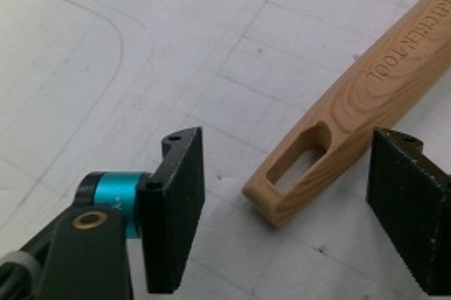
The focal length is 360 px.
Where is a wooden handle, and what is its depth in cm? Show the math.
Pixel: (385, 83)
Edge pixels: (365, 54), (414, 103)
Size in the image = √((414 − 365)² + (103 − 54)²) = 69 px
Physical size ≈ 2.1 cm
Distance = focal length × physical size / size in the image = 360 × 2.1 / 69 = 11.0 cm
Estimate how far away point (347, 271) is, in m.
0.101
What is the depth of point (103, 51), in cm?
14.3
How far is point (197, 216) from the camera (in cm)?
9.0
